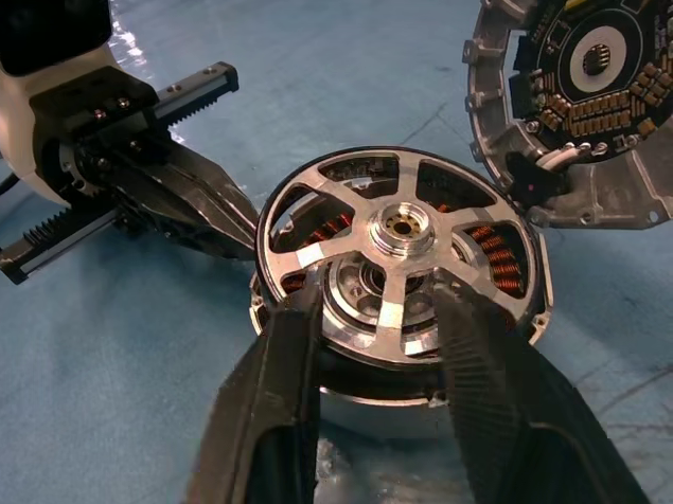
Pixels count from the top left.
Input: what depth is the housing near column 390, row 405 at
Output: 9.5 cm.
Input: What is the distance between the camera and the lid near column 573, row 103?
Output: 11.9 cm.
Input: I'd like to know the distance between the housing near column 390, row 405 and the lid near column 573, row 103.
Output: 9.8 cm.
